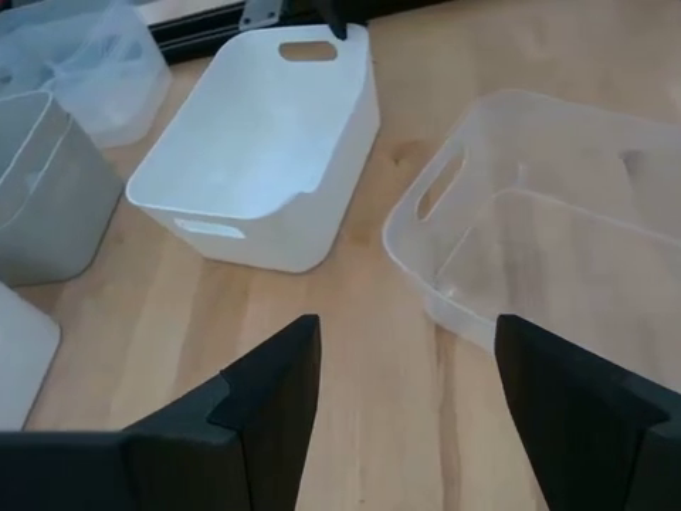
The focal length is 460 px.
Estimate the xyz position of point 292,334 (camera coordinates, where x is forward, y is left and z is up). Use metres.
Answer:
(0.096, 0.010, -0.016)

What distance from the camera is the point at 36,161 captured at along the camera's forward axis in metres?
0.378

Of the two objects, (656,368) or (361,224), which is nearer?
(656,368)

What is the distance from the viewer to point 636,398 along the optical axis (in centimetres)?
6.3

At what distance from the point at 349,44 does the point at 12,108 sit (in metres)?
0.306

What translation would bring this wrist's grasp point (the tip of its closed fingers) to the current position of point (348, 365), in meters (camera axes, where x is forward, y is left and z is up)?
(0.194, 0.011, -0.052)

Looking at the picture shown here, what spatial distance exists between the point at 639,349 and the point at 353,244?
200mm

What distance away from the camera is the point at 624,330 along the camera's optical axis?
0.260 metres

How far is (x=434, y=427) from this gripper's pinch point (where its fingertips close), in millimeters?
180

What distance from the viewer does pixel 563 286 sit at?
0.937 ft

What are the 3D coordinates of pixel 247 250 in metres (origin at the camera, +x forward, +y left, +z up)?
(0.341, 0.067, 0.004)

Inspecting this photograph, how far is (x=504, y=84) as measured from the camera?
39.7 cm

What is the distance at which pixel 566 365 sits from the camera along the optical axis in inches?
2.95

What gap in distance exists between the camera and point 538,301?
0.935 ft

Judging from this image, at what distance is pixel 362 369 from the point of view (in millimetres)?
297

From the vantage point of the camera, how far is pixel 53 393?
0.366 meters

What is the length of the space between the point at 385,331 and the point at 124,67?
0.401m

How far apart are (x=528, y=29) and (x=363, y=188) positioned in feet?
0.759

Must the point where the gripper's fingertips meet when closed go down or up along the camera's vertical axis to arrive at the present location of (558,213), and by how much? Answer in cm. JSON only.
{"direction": "up", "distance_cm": 5.0}

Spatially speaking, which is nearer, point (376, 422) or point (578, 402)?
point (578, 402)

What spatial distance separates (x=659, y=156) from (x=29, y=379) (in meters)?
0.494

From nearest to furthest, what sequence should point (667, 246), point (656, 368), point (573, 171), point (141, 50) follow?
point (656, 368)
point (667, 246)
point (573, 171)
point (141, 50)

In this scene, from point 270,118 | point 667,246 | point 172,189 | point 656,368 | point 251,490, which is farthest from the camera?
point 270,118

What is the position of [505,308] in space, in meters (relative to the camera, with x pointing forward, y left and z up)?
(0.289, -0.106, -0.034)

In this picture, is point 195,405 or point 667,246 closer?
point 195,405

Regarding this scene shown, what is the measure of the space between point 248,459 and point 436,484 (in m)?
0.220

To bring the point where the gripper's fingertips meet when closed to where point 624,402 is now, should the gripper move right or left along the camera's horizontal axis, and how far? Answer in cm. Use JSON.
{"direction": "right", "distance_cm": 2.4}
